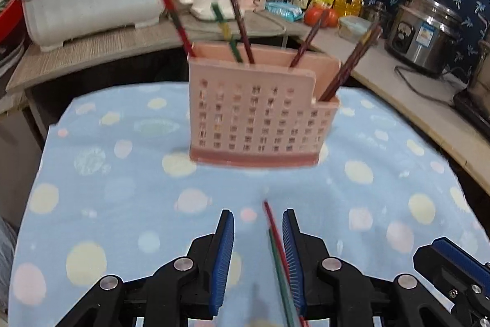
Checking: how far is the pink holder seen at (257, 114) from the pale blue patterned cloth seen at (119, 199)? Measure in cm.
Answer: About 19.6 centimeters apart.
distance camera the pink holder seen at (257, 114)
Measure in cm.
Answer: The camera is 28.6 centimeters from the pink holder seen at (257, 114).
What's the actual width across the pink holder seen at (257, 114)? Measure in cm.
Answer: Around 17.4 centimeters, I'd say.
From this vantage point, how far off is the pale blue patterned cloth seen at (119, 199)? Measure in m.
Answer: Depth: 0.267 meters.
